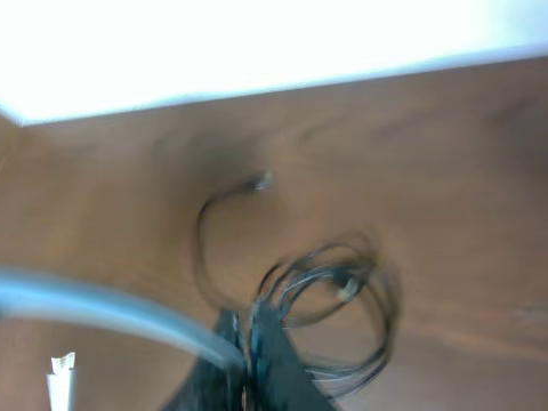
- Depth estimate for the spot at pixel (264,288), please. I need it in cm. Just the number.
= 48.2
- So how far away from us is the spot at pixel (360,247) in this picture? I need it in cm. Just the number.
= 45.8
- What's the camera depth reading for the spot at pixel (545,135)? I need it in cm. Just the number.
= 43.0
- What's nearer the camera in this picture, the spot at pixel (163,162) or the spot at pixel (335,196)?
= spot at pixel (335,196)
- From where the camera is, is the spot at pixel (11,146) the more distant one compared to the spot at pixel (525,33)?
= Yes.
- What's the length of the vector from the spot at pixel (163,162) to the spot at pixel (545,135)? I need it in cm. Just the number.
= 53.5
